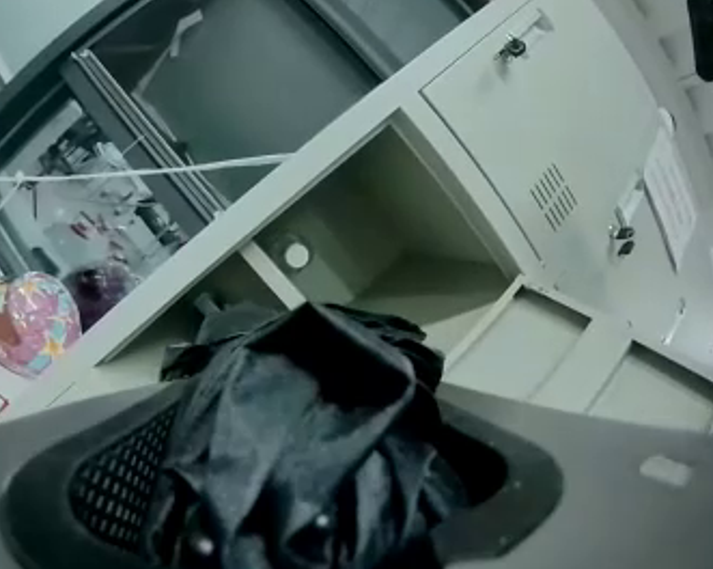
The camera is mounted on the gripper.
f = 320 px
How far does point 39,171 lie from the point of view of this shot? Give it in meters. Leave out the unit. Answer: 0.872
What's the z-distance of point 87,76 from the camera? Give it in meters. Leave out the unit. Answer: 0.671
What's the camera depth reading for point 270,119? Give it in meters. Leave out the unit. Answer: 1.023
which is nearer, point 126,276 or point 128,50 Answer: point 128,50
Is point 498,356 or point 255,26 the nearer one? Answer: point 498,356
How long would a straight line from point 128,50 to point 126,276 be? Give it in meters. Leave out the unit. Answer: 0.913
